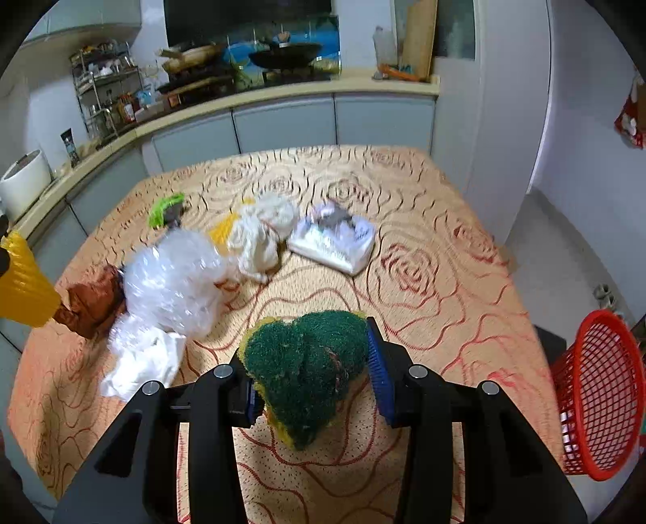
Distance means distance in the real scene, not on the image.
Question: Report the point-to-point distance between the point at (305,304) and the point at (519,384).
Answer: around 18.4 cm

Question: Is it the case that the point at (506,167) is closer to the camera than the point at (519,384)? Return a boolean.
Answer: false

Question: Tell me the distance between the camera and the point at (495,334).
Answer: around 15.6 cm

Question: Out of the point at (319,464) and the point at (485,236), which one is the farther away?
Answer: the point at (485,236)

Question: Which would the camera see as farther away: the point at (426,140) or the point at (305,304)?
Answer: the point at (426,140)

